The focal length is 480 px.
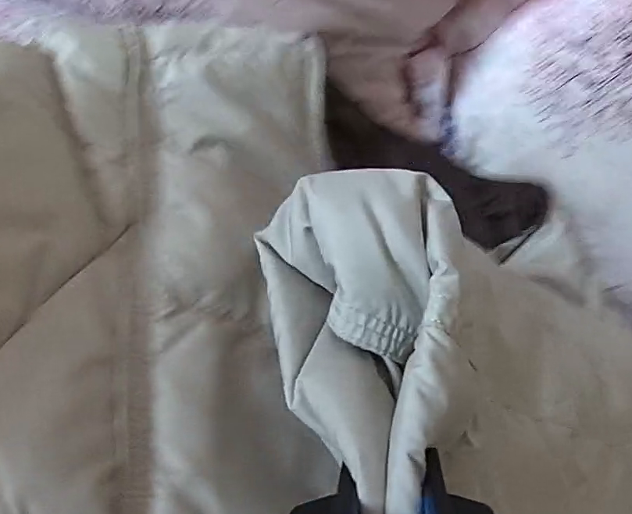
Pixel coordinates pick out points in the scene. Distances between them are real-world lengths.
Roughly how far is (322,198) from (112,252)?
0.085 m

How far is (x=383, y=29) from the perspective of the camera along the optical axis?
274mm

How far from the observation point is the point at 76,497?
0.111 meters

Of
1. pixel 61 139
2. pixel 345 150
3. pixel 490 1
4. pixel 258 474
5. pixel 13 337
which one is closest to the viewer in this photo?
pixel 13 337

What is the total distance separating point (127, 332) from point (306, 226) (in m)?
0.070

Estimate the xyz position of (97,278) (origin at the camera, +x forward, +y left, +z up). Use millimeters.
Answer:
(156, 77, -5)

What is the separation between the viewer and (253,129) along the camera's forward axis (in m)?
0.209

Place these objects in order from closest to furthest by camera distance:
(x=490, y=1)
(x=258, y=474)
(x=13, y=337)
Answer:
(x=13, y=337), (x=258, y=474), (x=490, y=1)

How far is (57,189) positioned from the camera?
16.0 cm

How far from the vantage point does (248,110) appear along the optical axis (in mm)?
208

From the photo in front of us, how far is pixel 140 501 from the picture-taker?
12.1 cm

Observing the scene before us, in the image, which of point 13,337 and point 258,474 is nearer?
point 13,337

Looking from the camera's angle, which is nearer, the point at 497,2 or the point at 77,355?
the point at 77,355

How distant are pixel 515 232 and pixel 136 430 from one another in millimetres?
270

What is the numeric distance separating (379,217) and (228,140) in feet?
0.330

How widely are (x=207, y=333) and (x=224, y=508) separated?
0.199 feet

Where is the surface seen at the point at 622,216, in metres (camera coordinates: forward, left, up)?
(0.329, -0.242, 0.042)

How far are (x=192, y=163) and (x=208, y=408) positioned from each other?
0.100 metres

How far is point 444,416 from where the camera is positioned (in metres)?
0.106

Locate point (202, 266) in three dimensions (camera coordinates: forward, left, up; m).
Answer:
(0.178, 0.043, -0.003)

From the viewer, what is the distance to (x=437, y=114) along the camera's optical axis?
0.340m

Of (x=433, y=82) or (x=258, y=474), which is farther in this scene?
(x=433, y=82)

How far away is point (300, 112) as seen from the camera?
0.224 meters
